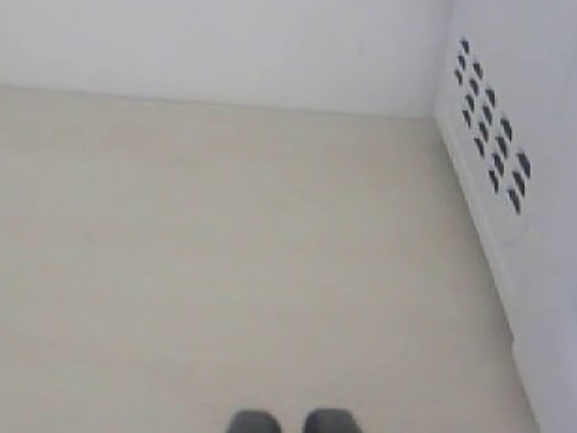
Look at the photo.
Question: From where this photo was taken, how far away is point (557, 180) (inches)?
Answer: 15.3

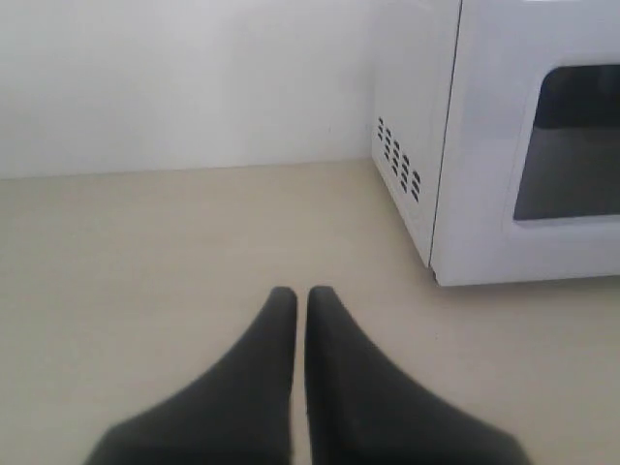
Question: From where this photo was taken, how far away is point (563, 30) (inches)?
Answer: 11.9

